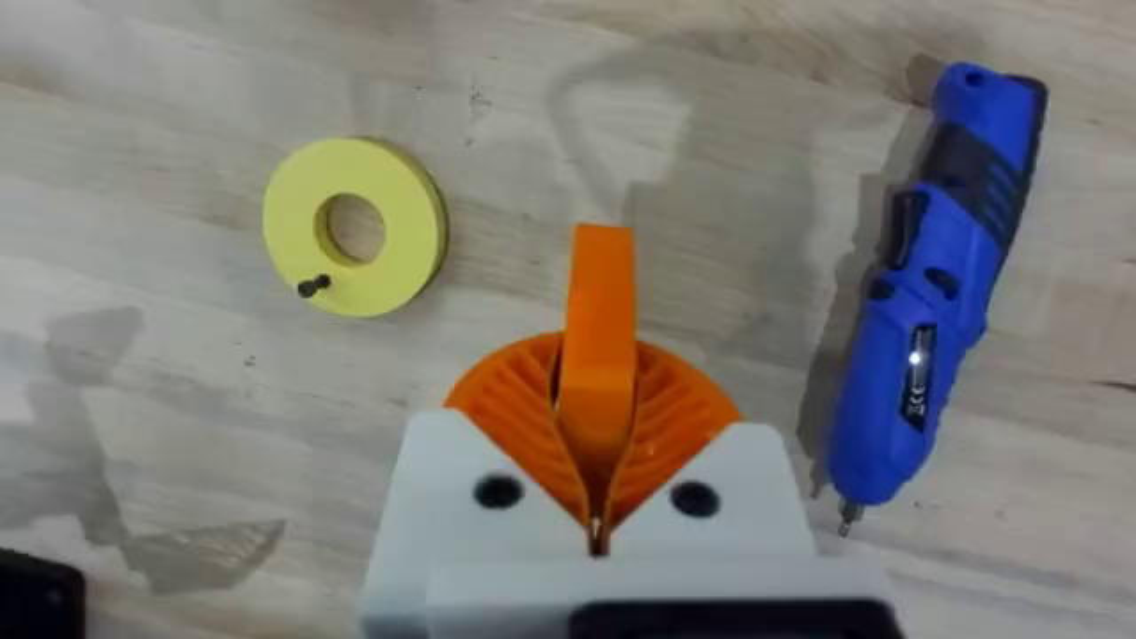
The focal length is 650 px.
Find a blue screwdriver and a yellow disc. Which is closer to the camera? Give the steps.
Blue screwdriver: at (955, 213), depth ≈ 27.7 cm
Yellow disc: at (341, 167), depth ≈ 31.1 cm
Depths: 27.7 < 31.1
Closer to the camera: blue screwdriver
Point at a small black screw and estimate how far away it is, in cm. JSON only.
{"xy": [313, 284], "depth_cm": 31.8}
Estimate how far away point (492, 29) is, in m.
0.30
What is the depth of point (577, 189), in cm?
32.1
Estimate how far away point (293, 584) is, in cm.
40.2
